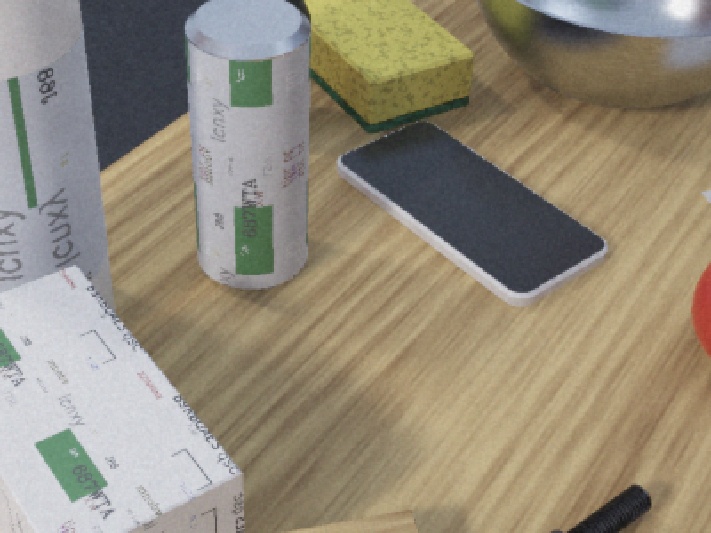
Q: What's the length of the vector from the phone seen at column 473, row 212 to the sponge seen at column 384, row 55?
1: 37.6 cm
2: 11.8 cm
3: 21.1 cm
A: 2
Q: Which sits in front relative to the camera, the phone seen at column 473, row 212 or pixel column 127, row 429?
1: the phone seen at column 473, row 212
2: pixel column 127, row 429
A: 2
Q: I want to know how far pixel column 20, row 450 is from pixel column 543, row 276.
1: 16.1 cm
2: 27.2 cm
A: 2
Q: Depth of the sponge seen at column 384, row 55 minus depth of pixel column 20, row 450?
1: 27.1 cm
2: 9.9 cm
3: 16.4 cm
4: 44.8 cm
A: 1
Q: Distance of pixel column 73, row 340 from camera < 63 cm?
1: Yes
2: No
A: 1
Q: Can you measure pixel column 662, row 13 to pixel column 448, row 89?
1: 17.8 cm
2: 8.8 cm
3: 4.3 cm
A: 1
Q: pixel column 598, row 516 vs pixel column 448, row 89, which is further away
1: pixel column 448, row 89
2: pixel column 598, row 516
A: 1
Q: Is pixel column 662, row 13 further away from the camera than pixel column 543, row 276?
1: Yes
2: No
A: 1
